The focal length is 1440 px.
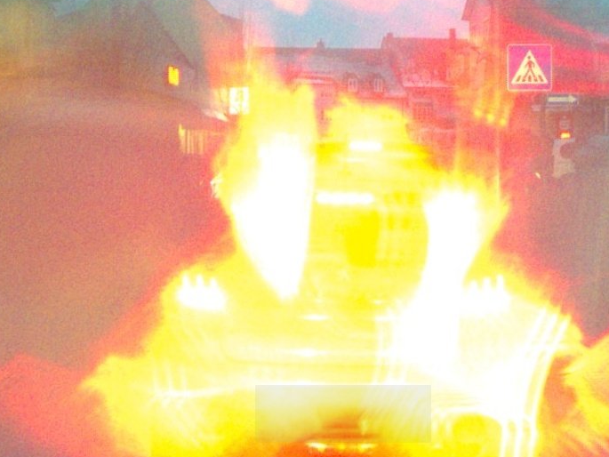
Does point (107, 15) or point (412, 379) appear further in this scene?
point (107, 15)

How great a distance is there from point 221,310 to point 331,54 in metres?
1.13

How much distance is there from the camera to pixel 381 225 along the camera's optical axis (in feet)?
20.1

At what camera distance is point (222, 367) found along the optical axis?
596cm

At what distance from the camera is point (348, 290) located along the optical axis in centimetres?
601

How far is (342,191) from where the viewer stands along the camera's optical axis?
6.39m

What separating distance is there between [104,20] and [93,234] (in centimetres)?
433

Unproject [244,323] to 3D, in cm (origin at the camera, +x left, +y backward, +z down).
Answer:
(25, -601, 37)

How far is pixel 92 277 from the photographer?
102 ft

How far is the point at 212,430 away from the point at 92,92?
83.1ft

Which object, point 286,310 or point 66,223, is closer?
point 286,310

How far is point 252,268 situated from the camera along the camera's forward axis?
609cm

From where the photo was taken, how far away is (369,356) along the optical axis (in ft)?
19.7

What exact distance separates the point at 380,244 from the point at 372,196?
41cm

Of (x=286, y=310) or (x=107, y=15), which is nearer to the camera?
(x=286, y=310)

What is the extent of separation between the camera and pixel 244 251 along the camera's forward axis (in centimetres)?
613

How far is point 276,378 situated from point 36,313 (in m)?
25.4

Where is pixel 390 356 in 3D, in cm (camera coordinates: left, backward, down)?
(-36, -601, 51)

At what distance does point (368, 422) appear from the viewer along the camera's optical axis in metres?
5.92

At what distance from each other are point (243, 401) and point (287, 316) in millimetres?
378

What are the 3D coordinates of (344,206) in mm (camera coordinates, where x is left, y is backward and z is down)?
(-176, -6304, -90)
